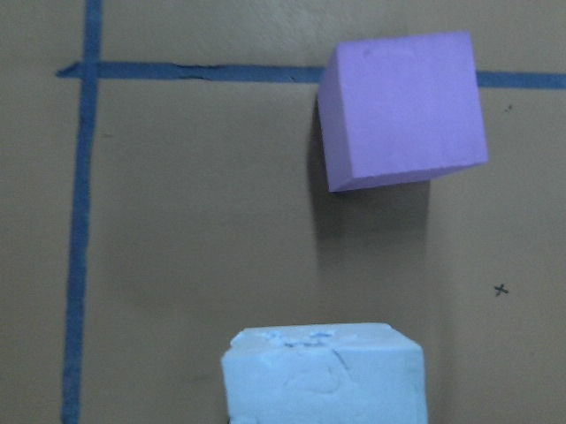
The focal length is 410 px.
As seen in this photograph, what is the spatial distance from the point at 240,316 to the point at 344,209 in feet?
0.275

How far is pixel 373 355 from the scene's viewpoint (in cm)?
13.0

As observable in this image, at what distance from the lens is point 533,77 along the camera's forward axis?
0.804ft

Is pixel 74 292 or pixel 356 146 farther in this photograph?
pixel 74 292

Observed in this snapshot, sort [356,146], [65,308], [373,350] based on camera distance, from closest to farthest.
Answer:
[373,350]
[356,146]
[65,308]

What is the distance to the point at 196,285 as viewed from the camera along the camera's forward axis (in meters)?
0.225

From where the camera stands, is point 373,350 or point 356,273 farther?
point 356,273

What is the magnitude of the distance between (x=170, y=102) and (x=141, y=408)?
16.9 centimetres

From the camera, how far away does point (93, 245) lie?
0.223m

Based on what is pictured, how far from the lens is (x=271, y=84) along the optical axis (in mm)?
234

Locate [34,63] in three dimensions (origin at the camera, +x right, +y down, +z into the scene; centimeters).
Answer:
(-13.9, -8.2, 22.6)

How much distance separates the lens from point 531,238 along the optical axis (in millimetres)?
239

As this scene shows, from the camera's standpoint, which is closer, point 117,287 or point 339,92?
point 339,92

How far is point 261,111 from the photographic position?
0.764ft

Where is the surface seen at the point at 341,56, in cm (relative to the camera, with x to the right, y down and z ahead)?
(2.5, -6.7, 17.6)

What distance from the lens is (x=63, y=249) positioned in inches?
8.74

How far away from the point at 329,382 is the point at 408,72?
130mm

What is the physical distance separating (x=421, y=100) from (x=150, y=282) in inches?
6.51

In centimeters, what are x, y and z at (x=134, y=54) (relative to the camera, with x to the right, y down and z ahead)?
(-8.4, -8.8, 23.0)

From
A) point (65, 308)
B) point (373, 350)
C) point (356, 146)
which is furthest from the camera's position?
point (65, 308)

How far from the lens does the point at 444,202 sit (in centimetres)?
23.7

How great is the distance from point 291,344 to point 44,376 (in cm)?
16.0

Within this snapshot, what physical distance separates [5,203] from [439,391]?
26.1 centimetres
